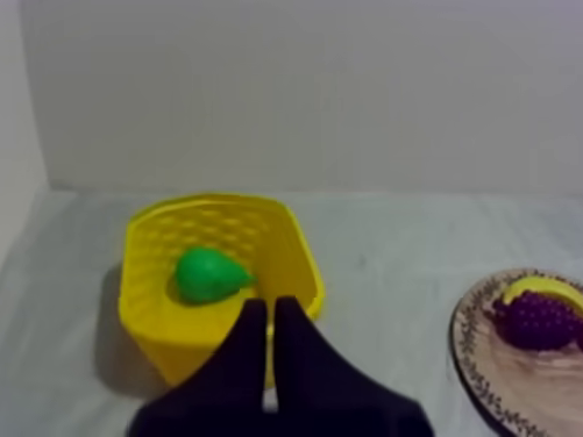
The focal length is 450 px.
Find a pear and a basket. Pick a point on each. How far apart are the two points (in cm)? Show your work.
Pear: pixel (211, 274), depth: about 53.4 cm
Basket: pixel (243, 224), depth: about 57.3 cm
Difference in the image plane: about 7.0 cm
Depth difference = 57.3 - 53.4 = 3.9 cm
Distance = sqrt(difference in the image plane^2 + depth difference^2) = sqrt(7.0^2 + 3.9^2) = 8.0 cm
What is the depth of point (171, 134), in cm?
72.4
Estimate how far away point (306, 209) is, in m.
0.736
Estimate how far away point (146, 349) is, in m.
0.385
